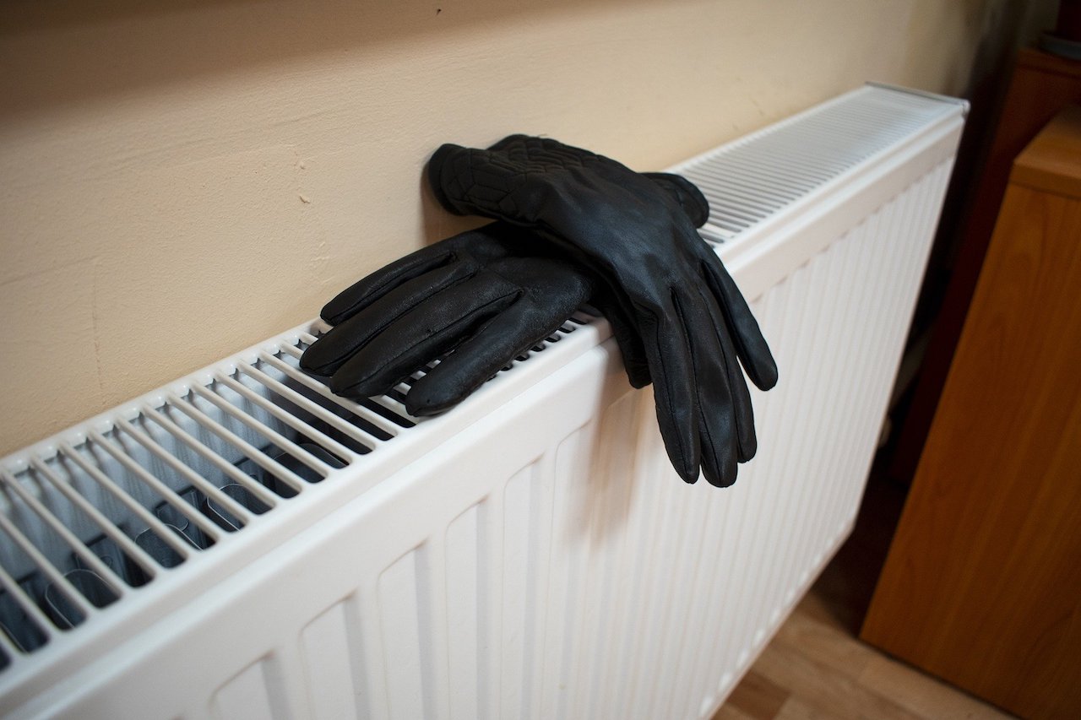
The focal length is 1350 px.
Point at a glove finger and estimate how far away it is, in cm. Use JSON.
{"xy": [423, 335], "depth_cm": 64.7}
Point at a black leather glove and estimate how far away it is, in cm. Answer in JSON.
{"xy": [466, 312], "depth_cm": 66.1}
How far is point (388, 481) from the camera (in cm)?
60.4
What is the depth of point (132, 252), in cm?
63.7
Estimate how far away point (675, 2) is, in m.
0.920
